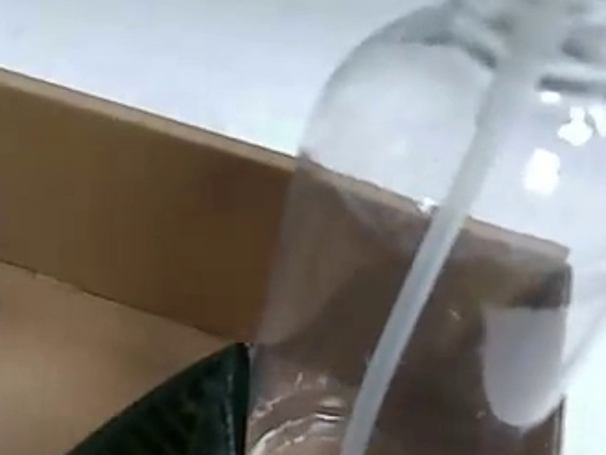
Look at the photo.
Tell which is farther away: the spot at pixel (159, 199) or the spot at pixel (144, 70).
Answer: the spot at pixel (144, 70)
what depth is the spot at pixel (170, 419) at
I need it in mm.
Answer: approximately 116 millimeters
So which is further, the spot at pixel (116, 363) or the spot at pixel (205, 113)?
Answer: the spot at pixel (205, 113)
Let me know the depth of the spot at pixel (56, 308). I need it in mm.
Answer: approximately 190 millimeters
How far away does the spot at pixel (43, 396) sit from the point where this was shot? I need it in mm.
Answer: approximately 174 millimeters
